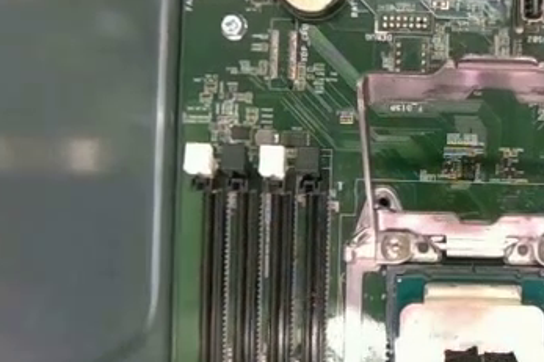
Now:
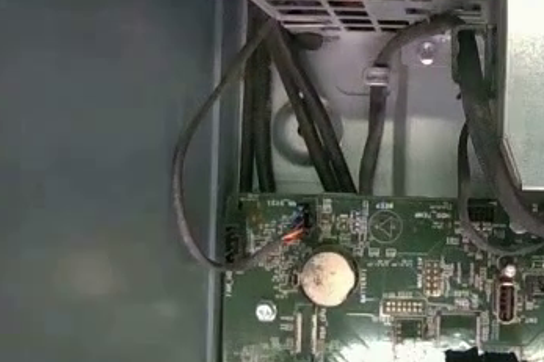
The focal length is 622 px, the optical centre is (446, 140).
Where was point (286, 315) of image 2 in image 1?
[258, 33]
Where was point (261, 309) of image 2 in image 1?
[228, 25]
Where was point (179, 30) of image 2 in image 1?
out of view
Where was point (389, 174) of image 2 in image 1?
out of view
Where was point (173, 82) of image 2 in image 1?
out of view
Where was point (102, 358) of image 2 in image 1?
out of view
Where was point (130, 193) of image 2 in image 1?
out of view
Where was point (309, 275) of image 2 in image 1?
out of view
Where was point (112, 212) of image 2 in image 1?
out of view
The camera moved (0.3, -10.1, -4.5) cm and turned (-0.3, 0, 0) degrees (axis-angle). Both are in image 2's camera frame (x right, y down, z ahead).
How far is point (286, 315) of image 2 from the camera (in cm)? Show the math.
Same point in image 1: (258, 33)
Lens distortion: small
Corrected for the turn = (258, 33) rotated by (0.3, 0, 0) degrees = (258, 30)
Shift in y = 30 − 315 = -285 px
Pixels from centre = 30 − 140 = -110 px
Depth = (focal length × move down − pixels from centre × move ahead) / shift = (622 × (-10.1) − (-110) × (-4.5)) / (-285) = (-6282.2 − 495) / (-285) = -6777.2 / (-285) = 23.8 cm
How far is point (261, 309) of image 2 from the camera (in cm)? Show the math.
Same point in image 1: (228, 25)
Lens distortion: small
Corrected for the turn = (228, 25) rotated by (0.3, 0, 0) degrees = (228, 22)
Shift in y = 22 − 309 = -287 px
Pixels from centre = 22 − 140 = -118 px
Depth = (focal length × move down − pixels from centre × move ahead) / shift = (622 × (-10.1) − (-118) × (-4.5)) / (-287) = (-6282.2 − 531) / (-287) = -6813.2 / (-287) = 23.7 cm
